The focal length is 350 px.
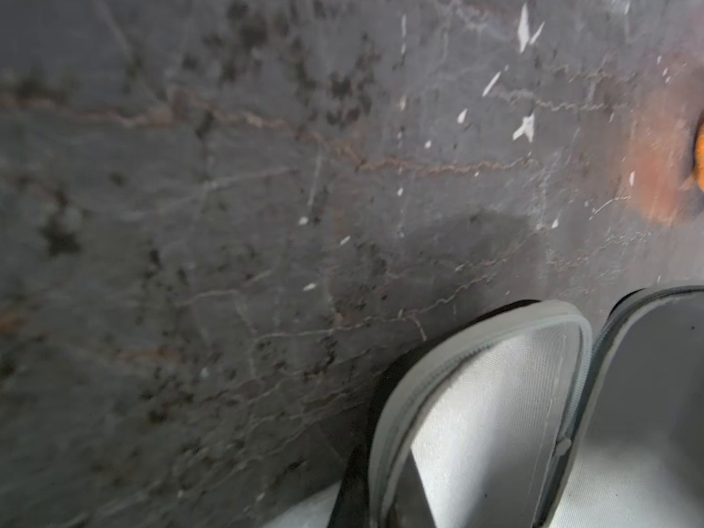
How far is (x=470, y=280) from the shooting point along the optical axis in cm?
10.8

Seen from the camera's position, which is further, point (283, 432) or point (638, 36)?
point (638, 36)

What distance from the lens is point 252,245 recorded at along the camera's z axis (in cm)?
6.5

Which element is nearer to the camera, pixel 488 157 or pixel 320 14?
pixel 320 14

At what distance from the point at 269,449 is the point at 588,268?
6.57 inches

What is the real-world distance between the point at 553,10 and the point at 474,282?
0.07m

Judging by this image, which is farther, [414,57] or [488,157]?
[488,157]

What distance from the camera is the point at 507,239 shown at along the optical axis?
0.11 m

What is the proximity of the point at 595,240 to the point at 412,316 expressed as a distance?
0.12m

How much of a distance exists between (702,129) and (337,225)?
28.1 centimetres

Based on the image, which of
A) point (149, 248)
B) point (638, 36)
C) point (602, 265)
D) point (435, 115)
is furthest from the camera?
point (602, 265)

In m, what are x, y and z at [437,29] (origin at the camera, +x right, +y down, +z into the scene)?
(0.018, -0.047, 0.074)

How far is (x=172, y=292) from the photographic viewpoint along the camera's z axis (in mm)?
59

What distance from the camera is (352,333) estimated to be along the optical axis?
85 millimetres

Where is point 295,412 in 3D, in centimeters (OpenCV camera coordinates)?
(-1.3, 3.2, 8.2)

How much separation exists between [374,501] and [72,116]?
0.248ft

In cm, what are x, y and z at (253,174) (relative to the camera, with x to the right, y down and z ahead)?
(-1.6, -1.4, 6.1)

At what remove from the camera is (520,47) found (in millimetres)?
91

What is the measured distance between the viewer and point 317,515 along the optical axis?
9.7cm

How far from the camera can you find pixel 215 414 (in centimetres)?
7.0

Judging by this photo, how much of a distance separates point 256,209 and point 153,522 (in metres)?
0.06

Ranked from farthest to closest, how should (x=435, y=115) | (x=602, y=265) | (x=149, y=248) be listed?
(x=602, y=265), (x=435, y=115), (x=149, y=248)

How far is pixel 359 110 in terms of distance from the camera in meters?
0.07
